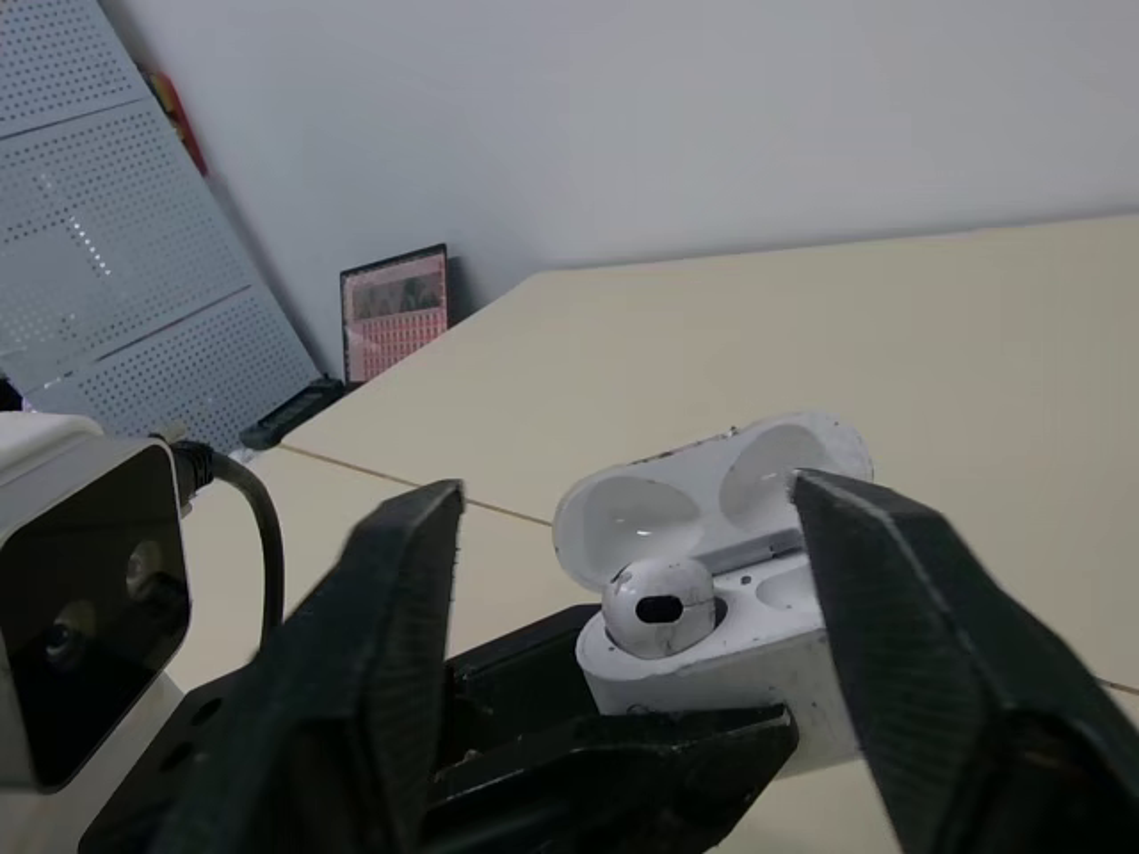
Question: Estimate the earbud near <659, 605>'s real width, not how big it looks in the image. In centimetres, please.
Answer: 1.6 cm

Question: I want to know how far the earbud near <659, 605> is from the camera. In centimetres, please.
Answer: 9.8 cm

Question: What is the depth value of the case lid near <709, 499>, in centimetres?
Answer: 10.7 cm

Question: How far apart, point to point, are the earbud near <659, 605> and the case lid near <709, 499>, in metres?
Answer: 0.019 m

